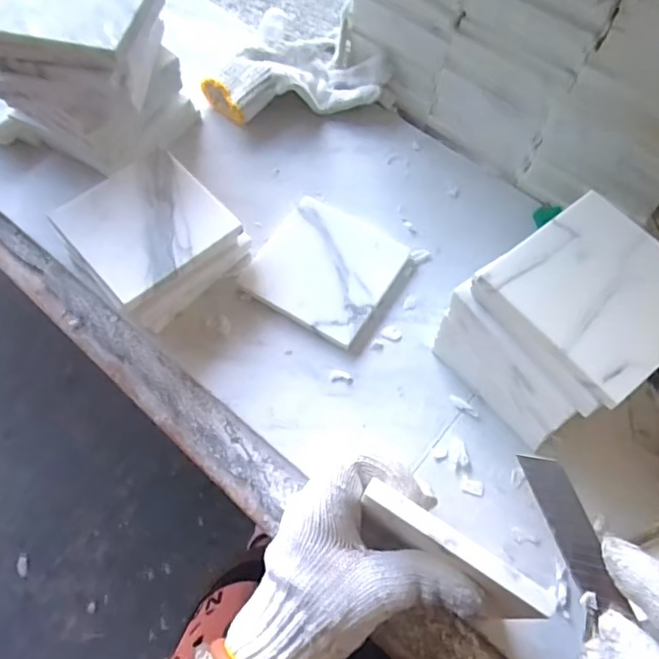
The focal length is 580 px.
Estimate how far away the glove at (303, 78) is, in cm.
53.5
